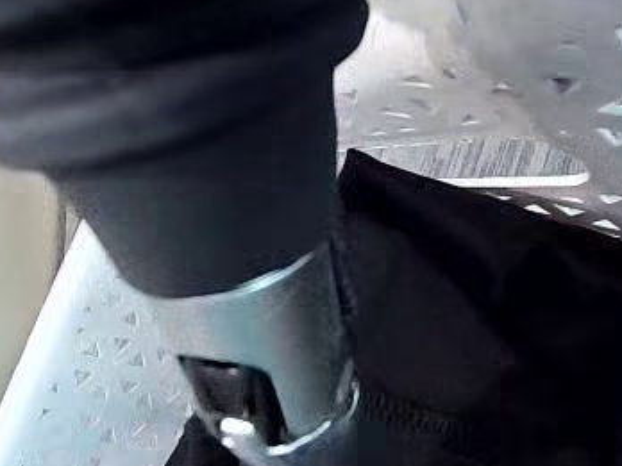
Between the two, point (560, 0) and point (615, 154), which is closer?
point (560, 0)

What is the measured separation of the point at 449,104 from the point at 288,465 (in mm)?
73

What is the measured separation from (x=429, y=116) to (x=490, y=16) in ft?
0.12

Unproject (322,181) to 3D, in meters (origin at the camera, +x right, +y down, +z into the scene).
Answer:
(0.002, -0.007, 0.071)

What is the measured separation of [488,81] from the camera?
0.302 feet

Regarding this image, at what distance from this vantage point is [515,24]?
0.250 ft

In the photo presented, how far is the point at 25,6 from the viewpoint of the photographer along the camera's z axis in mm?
49

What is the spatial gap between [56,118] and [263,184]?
0.87 inches

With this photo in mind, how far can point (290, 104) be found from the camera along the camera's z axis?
0.194ft

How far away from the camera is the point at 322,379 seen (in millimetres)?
92

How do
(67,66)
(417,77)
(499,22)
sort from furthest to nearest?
(417,77), (499,22), (67,66)

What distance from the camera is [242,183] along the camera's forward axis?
0.06 meters

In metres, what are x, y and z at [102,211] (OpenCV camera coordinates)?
(-0.024, -0.003, 0.066)

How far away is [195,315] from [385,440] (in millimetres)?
55

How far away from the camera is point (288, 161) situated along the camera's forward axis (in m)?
0.06

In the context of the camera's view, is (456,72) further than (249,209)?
Yes

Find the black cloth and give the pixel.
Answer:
(617,416)

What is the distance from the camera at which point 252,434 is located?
9.3 centimetres
